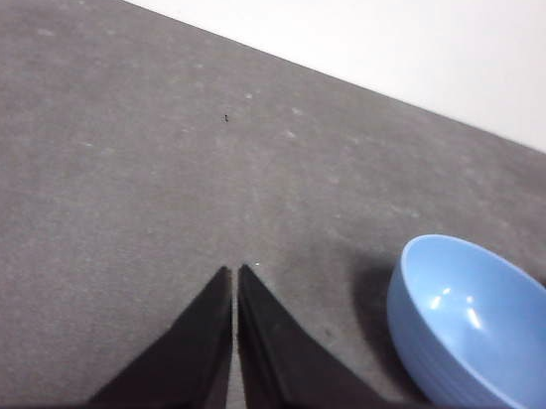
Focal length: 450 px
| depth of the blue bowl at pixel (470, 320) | 0.320 meters |
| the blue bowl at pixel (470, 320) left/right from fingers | 0.165 meters to the right |
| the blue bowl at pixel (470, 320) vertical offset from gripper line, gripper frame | 0.140 meters down |
